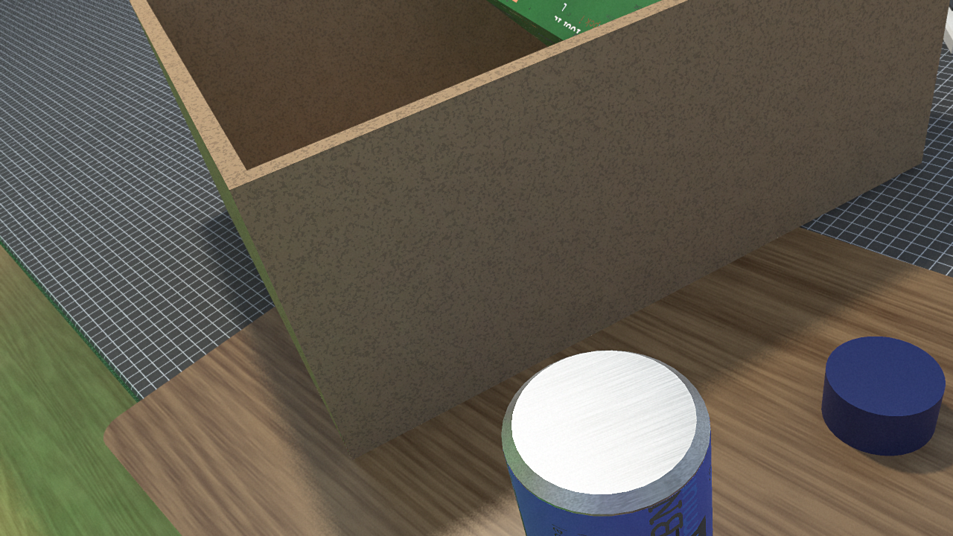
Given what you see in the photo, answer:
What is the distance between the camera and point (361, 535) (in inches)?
15.20

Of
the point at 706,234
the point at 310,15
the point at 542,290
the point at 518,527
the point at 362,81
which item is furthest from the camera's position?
the point at 362,81

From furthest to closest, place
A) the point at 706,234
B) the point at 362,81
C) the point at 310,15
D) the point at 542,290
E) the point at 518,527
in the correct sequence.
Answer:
the point at 362,81
the point at 310,15
the point at 706,234
the point at 542,290
the point at 518,527

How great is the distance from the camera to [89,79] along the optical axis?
0.93 meters

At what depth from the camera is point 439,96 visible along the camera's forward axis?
1.135ft

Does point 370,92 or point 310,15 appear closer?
point 310,15

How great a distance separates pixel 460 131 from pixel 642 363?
137 mm

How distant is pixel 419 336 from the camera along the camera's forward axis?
0.40m

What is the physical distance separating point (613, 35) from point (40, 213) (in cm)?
55.7

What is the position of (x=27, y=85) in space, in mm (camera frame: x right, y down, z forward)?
(-528, -215, 959)

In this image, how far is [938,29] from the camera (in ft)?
1.52

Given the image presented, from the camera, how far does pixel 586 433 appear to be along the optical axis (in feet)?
0.83

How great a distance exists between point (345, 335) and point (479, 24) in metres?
0.36

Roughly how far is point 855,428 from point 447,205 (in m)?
0.21

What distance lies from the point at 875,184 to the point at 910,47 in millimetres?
88

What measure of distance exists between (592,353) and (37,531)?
1329 mm

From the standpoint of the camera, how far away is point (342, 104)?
638 mm

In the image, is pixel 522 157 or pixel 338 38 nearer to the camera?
pixel 522 157

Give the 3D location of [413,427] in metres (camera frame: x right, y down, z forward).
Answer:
(-0.033, 0.084, 0.431)

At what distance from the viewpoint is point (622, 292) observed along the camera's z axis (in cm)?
45.3

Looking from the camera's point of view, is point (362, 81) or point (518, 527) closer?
point (518, 527)

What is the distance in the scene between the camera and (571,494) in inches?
9.41

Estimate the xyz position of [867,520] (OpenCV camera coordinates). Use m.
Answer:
(0.165, 0.107, 0.344)
